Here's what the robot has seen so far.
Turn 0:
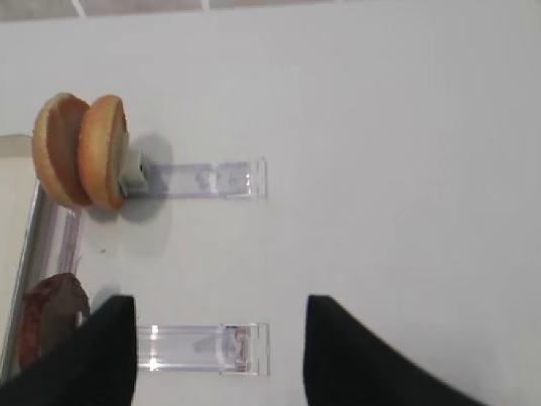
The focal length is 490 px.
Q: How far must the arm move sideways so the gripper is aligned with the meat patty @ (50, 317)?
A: It comes to 10.9cm left.
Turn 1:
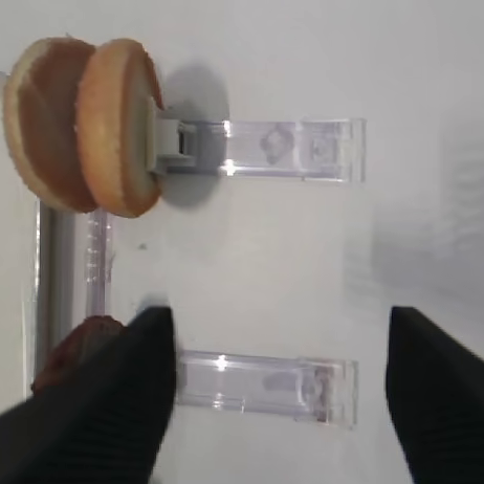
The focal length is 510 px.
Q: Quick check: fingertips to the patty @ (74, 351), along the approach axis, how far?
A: 11.7cm ahead.
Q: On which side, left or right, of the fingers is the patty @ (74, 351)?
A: Left, judging by the image.
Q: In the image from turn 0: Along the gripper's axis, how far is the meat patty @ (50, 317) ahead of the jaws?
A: Close to 17.3cm.
